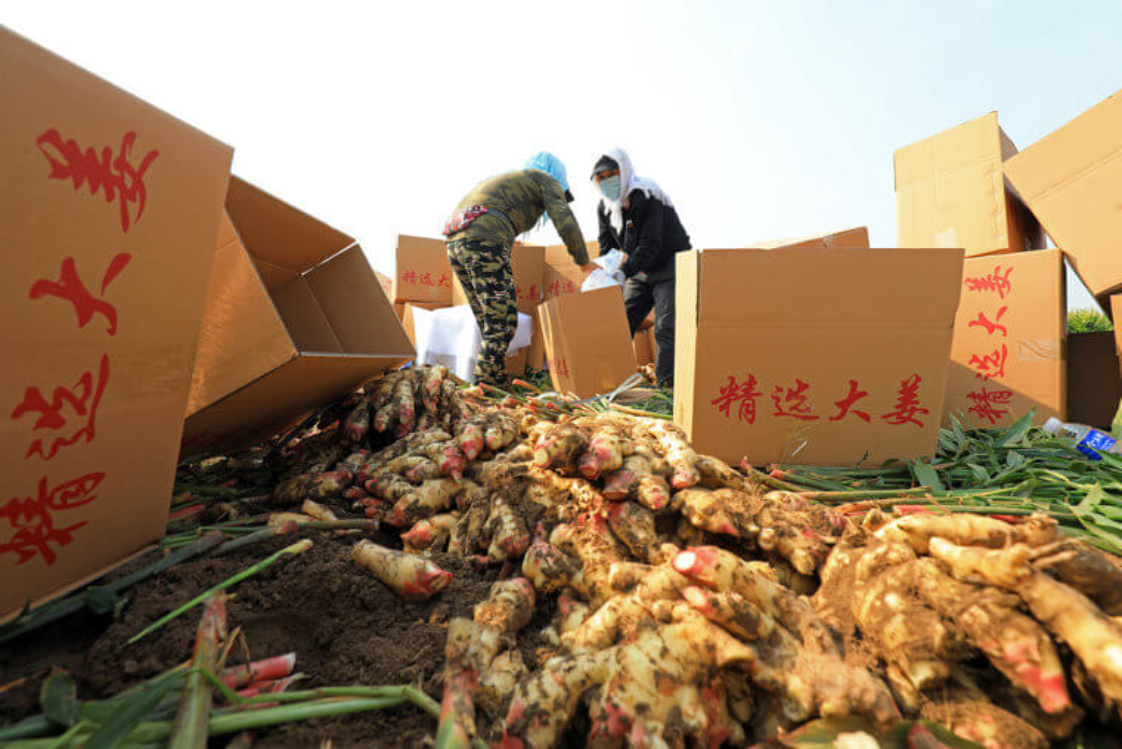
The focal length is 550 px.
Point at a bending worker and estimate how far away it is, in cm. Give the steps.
Pixel: (642, 248)
Edge pixels: (619, 148), (672, 384)
Size in the image = √((672 − 619)² + (384 − 148)²) = 242 px
True size ≈ 131.1 cm
Distance from the camera = focal length × true size ÷ size in the image = 550 × 131.1 ÷ 242 = 298.0 cm
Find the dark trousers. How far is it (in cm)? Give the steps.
Pixel: (663, 316)
Edge pixels: (644, 274), (669, 386)
Size in the image = √((669 − 644)² + (386 − 274)²) = 115 px
True size ≈ 62.5 cm
Distance from the camera = focal length × true size ÷ size in the image = 550 × 62.5 ÷ 115 = 298.9 cm
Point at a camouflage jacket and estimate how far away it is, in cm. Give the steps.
Pixel: (521, 210)
Edge pixels: (459, 201), (576, 220)
Size in the image = √((576 − 459)² + (220 − 201)²) = 119 px
True size ≈ 61.5 cm
Distance from the camera = focal length × true size ÷ size in the image = 550 × 61.5 ÷ 119 = 284.2 cm
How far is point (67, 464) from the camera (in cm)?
109.2
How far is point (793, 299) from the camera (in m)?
1.662
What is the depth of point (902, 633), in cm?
100.6
